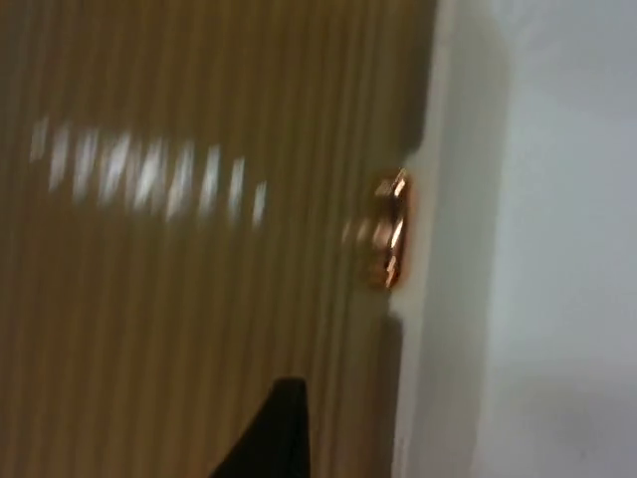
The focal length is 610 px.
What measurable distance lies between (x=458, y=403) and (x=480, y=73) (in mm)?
192

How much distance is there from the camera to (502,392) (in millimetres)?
347

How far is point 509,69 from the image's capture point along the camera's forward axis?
36.4 cm

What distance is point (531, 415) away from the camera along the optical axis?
337 millimetres

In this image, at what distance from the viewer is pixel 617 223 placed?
322mm

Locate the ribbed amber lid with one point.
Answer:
(180, 249)

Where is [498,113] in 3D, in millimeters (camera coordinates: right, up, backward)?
(103, 80, -360)

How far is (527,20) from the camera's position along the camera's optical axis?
1.189 feet

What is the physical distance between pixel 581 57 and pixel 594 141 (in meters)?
0.050

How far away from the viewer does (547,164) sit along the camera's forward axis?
0.346m

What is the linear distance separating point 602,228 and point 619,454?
0.116m

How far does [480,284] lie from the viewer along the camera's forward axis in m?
0.355

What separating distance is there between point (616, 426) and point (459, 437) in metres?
0.082

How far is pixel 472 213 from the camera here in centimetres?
35.3

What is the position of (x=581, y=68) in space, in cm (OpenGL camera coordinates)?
(14.4, 10.1, -34.2)
